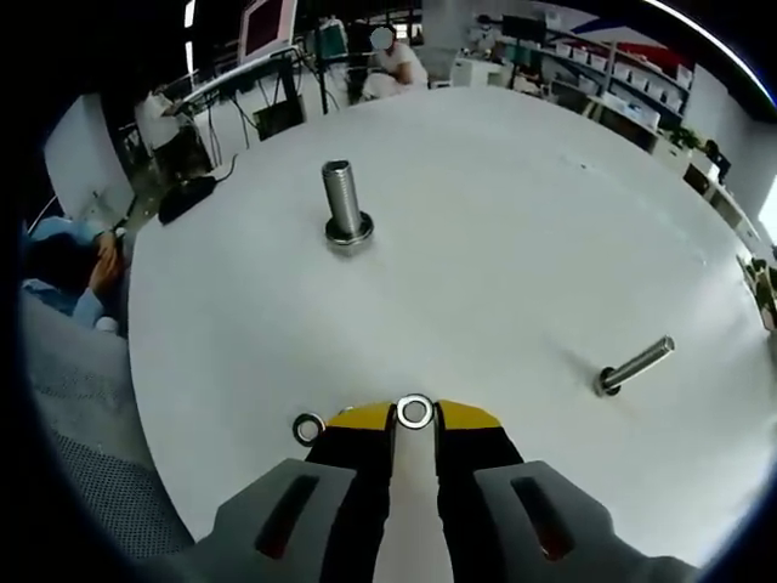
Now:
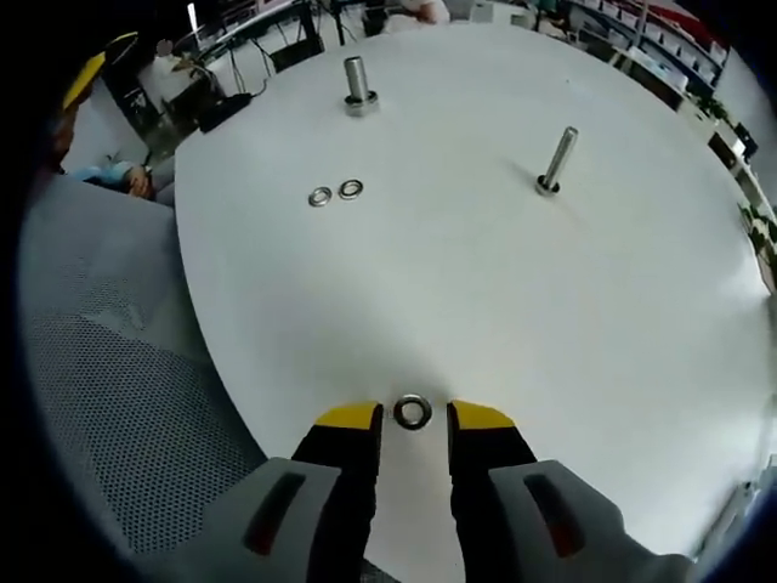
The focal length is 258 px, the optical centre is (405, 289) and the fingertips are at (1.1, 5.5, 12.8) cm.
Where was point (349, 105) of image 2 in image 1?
[332, 239]
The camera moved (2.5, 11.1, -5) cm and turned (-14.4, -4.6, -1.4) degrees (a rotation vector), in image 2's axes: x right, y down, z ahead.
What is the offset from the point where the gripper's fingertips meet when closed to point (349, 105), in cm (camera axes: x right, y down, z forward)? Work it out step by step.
Match in image 1: (332, 239)
Lens distortion: too large to triangulate
Estimated depth ≈ 21.0 cm
Right of the camera ≈ -5.8 cm
Down from the camera ≈ -18.9 cm
Offset = (right, down, depth) - fingertips = (-5.8, -18.9, 21.0) - (1.1, 5.5, 12.8) = (-6.9, -24.4, 8.2) cm
Is that point where the fingertips would close? no
